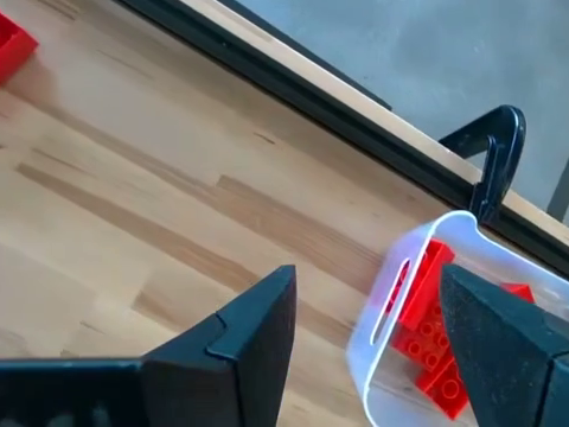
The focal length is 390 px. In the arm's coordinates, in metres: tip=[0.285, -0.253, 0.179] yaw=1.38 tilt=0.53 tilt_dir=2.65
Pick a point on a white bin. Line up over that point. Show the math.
White bin: at (397, 407)
Going straight down, the gripper lands at: (306, 272)
Gap right in the picture ~ 0.075 m
Gap up in the picture ~ -0.107 m
Picture right, in the arm's axes = (cos(yaw), sin(yaw)) = (cos(1.38), sin(1.38)) = (0.190, 0.982)
Picture up, in the arm's axes = (-sin(yaw), cos(yaw)) = (-0.982, 0.190)
Move = gap right * picture right + gap up * picture up = 0.075 * (0.190, 0.982) + (-0.107) * (-0.982, 0.190) = (0.119, 0.053) m
Goal = tip + move = (0.285, -0.253) + (0.119, 0.053) = (0.404, -0.200) m
Length of the move = sqrt(0.119**2 + 0.053**2) = 0.130 m
Lined up before the move (within 0.02 m)? 0.130 >= 0.02, so no
